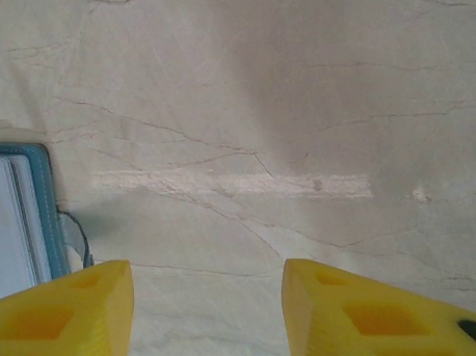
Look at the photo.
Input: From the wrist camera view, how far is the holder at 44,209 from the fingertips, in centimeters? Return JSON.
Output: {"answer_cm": 15.9}
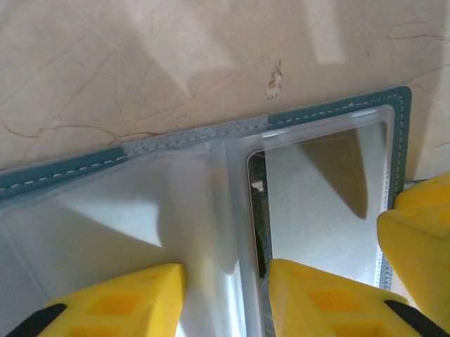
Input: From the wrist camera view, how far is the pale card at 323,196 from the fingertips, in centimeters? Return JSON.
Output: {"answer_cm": 4.5}
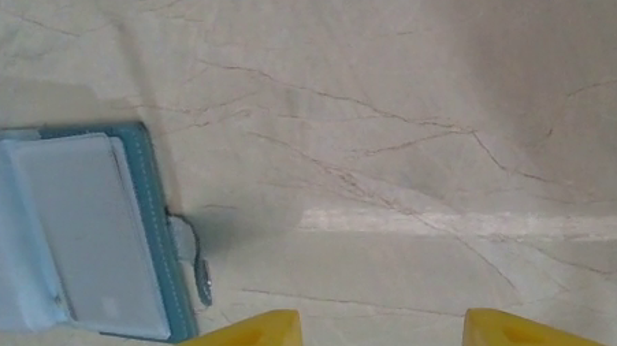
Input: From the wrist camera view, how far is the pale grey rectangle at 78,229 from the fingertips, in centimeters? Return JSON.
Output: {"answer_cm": 19.6}
